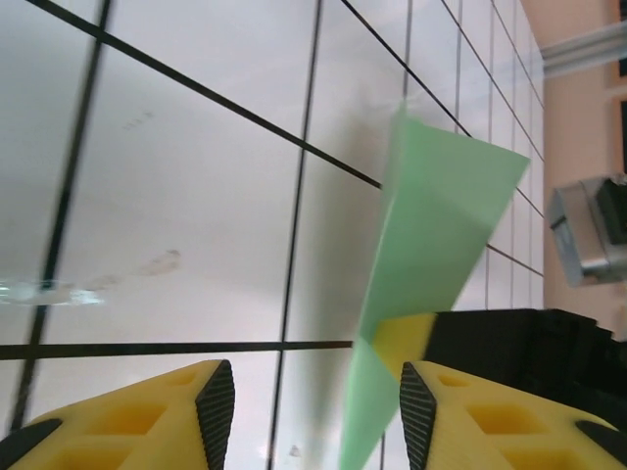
does the gripper need to shift left to line up with the green paper at [436, 212]
Answer:
No.
How much distance separates the camera from the green paper at [436, 212]?
Answer:
0.193 metres.
